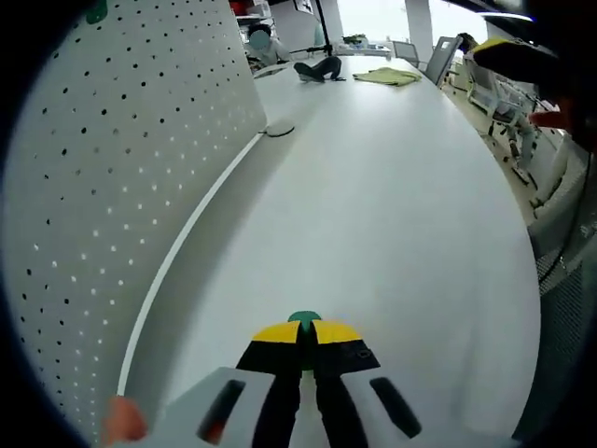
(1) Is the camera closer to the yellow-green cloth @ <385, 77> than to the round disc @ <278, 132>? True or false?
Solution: false
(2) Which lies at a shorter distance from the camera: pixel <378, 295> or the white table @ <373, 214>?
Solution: pixel <378, 295>
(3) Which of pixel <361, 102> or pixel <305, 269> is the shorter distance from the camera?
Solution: pixel <305, 269>
